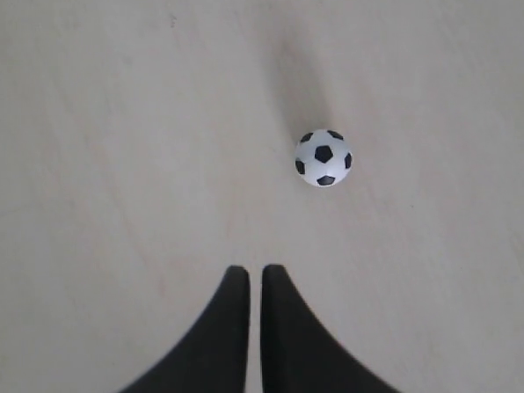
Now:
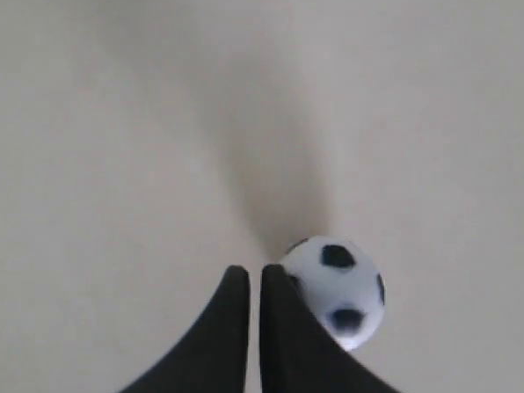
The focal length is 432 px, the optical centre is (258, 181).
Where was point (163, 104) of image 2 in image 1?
[320, 60]
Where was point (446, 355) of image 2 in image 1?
[473, 210]
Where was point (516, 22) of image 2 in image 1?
[513, 19]
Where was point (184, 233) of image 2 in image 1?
[325, 125]
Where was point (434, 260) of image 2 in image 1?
[465, 152]
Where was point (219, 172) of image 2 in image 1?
[345, 95]
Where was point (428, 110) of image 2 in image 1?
[461, 66]
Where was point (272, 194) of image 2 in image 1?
[372, 108]
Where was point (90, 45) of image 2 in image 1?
[289, 33]
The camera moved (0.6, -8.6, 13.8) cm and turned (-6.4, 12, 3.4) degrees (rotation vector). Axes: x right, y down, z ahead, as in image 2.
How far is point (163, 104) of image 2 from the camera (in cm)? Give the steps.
Same point in image 1: (320, 60)
Lens distortion: small
Without the rotation = (320, 60) rotated by (6.4, -12, -3.4) degrees = (221, 6)
Parallax in y = 6 − 104 = -98 px
Pixels from centre = 6 − 181 = -175 px
Depth = (focal length × move down − pixels from centre × move ahead) ÷ parallax = (432 × (-8.6) − (-175) × 13.8) ÷ (-98) = (-3715.2 − (-2415)) ÷ (-98) = -1300.2 ÷ (-98) = 13.3 cm
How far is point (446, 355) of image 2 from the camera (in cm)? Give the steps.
Same point in image 1: (473, 210)
Lens distortion: small
Without the rotation = (473, 210) rotated by (6.4, -12, -3.4) degrees = (369, 152)
Parallax in y = 152 − 355 = -203 px
Pixels from centre = 152 − 181 = -29 px
Depth = (focal length × move down − pixels from centre × move ahead) ÷ parallax = (432 × (-8.6) − (-29) × 13.8) ÷ (-203) = (-3715.2 − (-400.2)) ÷ (-203) = -3315 ÷ (-203) = 16.3 cm
